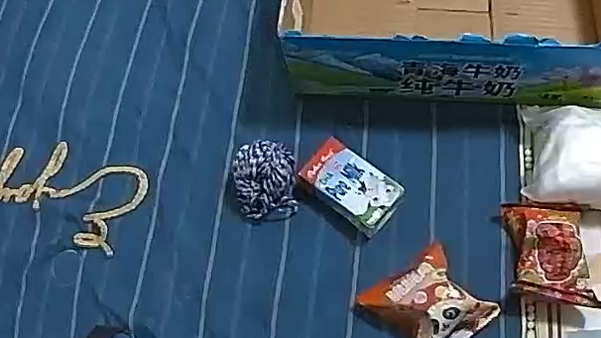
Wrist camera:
The vertical direction in the picture that takes the red snack bag at (550, 253) to the blue-white yarn ball is up.
Considering only the image's vertical axis, the way the red snack bag at (550, 253) lies from the white soft bag at (581, 156) is down.
The vertical direction in the picture that takes the white soft bag at (581, 156) to the panda snack bag at (427, 302) is down.
